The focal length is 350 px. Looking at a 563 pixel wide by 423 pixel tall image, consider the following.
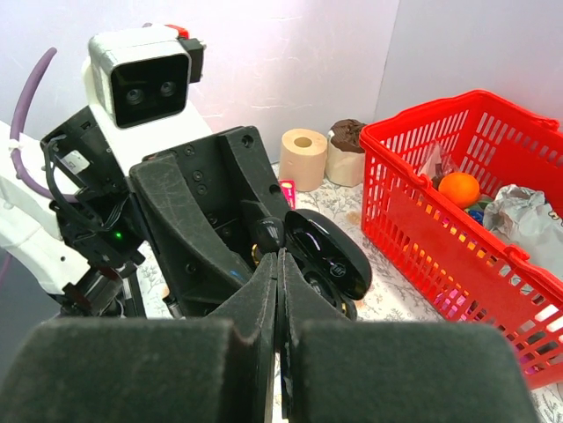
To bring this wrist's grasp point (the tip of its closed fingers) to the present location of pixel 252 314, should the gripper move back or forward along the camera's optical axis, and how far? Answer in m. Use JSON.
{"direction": "back", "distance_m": 0.068}

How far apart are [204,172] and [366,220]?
540mm

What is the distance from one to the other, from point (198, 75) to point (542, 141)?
2.149 ft

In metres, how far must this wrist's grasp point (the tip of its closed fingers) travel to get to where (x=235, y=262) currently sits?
0.027

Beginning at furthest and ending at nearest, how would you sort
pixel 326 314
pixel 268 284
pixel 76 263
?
1. pixel 76 263
2. pixel 268 284
3. pixel 326 314

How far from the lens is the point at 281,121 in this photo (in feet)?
2.863

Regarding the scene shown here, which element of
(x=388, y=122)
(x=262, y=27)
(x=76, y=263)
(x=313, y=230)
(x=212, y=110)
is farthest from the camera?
(x=212, y=110)

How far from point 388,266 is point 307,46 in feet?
1.667

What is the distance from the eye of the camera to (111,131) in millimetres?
180

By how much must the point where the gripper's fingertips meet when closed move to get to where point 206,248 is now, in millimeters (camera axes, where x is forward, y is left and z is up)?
(16, 35, 3)

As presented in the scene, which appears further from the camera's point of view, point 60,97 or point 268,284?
point 60,97

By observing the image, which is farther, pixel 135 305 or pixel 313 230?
pixel 135 305

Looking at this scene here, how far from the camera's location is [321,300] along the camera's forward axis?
9.2 cm

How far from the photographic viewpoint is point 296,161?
762mm

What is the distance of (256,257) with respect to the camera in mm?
177

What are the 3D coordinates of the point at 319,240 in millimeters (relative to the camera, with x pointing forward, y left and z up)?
(158, -17, -11)

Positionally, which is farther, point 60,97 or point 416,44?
point 416,44

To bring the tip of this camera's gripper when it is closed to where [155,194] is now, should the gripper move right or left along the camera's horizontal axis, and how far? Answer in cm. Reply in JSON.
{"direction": "left", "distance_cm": 5.9}

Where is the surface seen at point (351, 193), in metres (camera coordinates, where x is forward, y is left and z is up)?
(0.818, -0.164, 0.052)

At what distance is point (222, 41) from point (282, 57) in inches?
5.67

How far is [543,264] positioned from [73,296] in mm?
702

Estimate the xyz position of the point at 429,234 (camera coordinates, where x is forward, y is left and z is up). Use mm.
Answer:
(532, -228, -30)

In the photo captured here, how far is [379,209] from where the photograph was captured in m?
0.627

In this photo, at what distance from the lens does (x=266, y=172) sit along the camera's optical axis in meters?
0.197

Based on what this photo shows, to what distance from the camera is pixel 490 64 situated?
26.18 inches

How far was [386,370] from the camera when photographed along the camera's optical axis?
0.031 meters

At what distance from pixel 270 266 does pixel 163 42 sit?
12.3 cm
